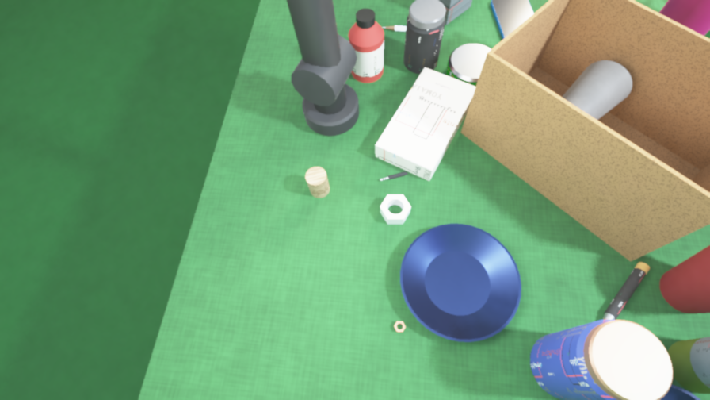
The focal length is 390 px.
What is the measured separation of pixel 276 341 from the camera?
513mm

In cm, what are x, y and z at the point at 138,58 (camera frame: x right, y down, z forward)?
(-113.8, -74.3, 204.1)

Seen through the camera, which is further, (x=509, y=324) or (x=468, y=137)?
(x=468, y=137)

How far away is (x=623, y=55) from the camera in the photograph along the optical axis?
556 mm

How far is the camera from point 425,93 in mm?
628

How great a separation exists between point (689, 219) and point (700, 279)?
77 millimetres

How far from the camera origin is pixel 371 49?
62.0 cm

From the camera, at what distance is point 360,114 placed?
66.0 centimetres

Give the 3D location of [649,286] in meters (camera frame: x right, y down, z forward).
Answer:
(0.391, 0.115, 0.516)

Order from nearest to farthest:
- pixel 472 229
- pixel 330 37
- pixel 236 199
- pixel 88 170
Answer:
1. pixel 330 37
2. pixel 472 229
3. pixel 236 199
4. pixel 88 170

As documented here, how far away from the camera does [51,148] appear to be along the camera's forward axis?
1827mm

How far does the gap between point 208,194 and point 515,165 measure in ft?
1.558

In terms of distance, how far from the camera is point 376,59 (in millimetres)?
646

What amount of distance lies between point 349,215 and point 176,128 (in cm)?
154.8

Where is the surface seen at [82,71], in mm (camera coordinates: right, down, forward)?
(-1416, -666, 2022)

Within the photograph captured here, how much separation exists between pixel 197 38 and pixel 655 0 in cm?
200.8

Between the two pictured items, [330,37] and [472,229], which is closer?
[330,37]

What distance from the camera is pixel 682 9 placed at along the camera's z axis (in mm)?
626

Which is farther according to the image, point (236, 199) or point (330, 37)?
point (236, 199)

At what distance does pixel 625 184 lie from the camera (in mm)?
453

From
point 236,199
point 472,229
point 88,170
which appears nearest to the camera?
point 472,229

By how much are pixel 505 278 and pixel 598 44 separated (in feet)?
1.224

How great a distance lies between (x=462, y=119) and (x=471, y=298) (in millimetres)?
285
